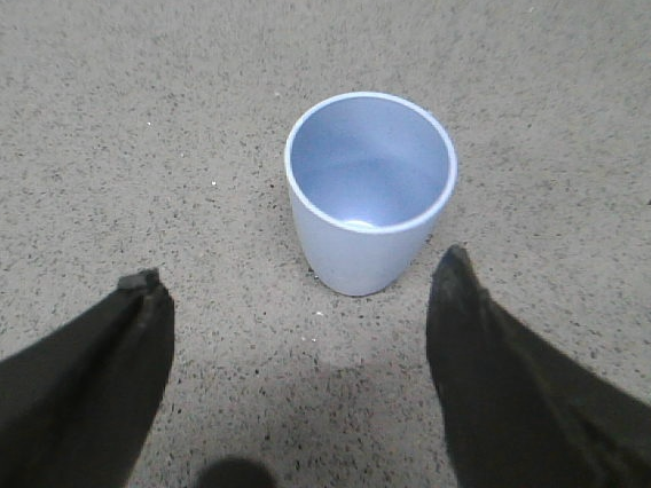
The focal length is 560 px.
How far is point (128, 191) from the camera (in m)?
0.370
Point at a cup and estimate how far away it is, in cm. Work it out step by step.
Position in the image: (369, 158)
Edge pixels: (357, 92), (391, 280)
Size in pixels = sqrt((391 - 357)^2 + (280 - 92)^2) = 191 px
Actual size ≈ 10.1 cm
Distance = focal length * actual size / size in pixels = 560 * 10.1 / 191 = 29.6 cm
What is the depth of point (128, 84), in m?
0.424
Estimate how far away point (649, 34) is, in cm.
45.4
